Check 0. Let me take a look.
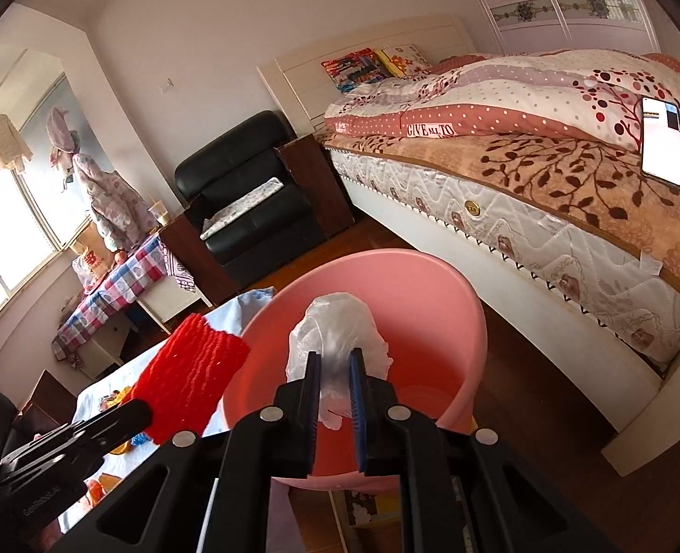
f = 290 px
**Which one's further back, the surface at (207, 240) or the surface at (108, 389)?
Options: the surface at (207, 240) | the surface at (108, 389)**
the surface at (207, 240)

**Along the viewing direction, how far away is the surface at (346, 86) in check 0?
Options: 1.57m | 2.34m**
1.57m

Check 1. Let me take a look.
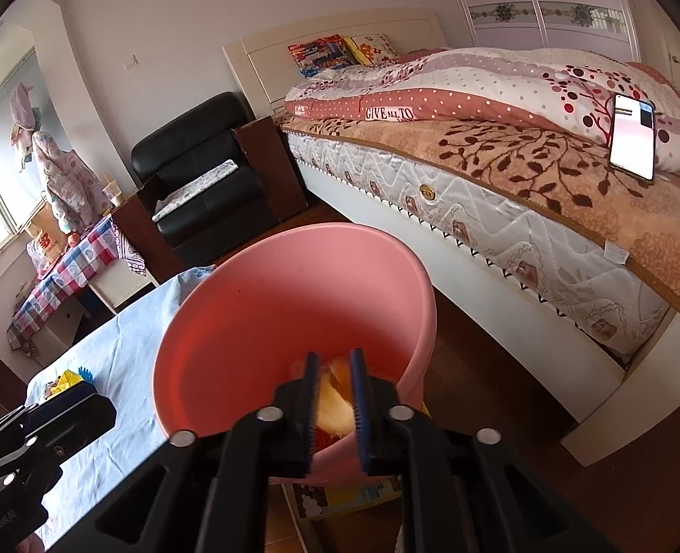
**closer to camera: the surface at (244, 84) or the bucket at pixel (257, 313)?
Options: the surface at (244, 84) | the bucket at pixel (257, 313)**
the bucket at pixel (257, 313)

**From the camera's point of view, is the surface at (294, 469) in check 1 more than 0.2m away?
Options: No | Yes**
No

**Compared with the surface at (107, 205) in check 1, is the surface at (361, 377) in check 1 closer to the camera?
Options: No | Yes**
Yes

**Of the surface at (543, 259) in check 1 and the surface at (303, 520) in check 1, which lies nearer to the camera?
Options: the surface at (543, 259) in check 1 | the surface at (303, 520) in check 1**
the surface at (303, 520) in check 1

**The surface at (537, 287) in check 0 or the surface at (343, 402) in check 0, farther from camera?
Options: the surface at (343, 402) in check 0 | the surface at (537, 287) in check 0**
the surface at (537, 287) in check 0

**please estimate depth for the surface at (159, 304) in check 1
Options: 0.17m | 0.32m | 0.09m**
0.32m

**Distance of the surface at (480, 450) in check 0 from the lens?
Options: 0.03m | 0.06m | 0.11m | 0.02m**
0.06m

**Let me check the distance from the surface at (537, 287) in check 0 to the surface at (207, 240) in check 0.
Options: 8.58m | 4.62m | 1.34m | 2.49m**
1.34m

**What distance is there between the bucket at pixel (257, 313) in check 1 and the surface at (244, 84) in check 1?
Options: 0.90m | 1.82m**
1.82m

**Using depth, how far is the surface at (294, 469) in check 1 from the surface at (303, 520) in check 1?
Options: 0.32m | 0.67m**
0.32m

